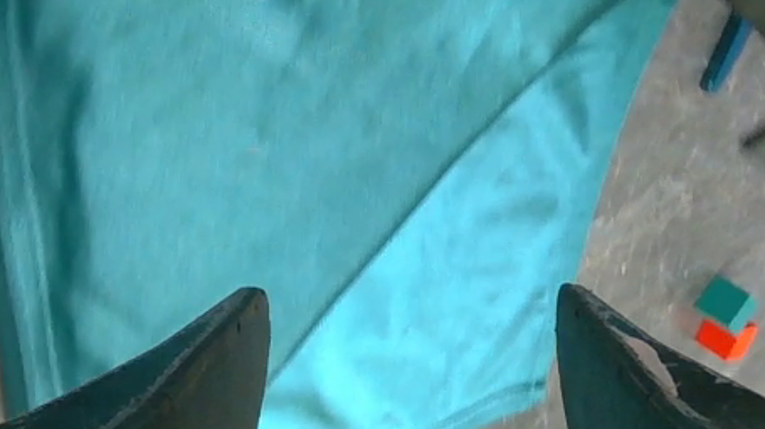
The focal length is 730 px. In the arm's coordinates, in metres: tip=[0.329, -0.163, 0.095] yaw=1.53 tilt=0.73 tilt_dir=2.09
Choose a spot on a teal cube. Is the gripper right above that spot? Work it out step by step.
Teal cube: at (725, 301)
Spot straight below the gripper: (232, 161)
Offset right in the picture ≈ 0.305 m
Offset up in the picture ≈ -0.187 m
Picture right, in the arm's axes = (cos(yaw), sin(yaw)) = (cos(1.53), sin(1.53)) = (0.041, 0.999)
Picture up, in the arm's axes = (-sin(yaw), cos(yaw)) = (-0.999, 0.041)
Move = offset right * picture right + offset up * picture up = 0.305 * (0.041, 0.999) + (-0.187) * (-0.999, 0.041) = (0.199, 0.297) m
Goal = tip + move = (0.329, -0.163) + (0.199, 0.297) = (0.528, 0.134) m
Distance to move = sqrt(0.199^2 + 0.297^2) = 0.358 m
Lined up (within 0.02 m)? 0.358 >= 0.02, so no
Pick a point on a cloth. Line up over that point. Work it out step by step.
Cloth: at (310, 78)
Spot straight below the gripper: (232, 161)
Offset right in the picture ≈ 0.027 m
Offset up in the picture ≈ 0.018 m
Picture right, in the arm's axes = (cos(yaw), sin(yaw)) = (cos(1.53), sin(1.53)) = (0.041, 0.999)
Picture up, in the arm's axes = (-sin(yaw), cos(yaw)) = (-0.999, 0.041)
Move = offset right * picture right + offset up * picture up = 0.027 * (0.041, 0.999) + 0.018 * (-0.999, 0.041) = (-0.017, 0.028) m
Goal = tip + move = (0.329, -0.163) + (-0.017, 0.028) = (0.312, -0.135) m
Distance to move = sqrt((-0.017)^2 + 0.028^2) = 0.033 m
Lined up before moving (within 0.02 m)? 0.033 >= 0.02, so no
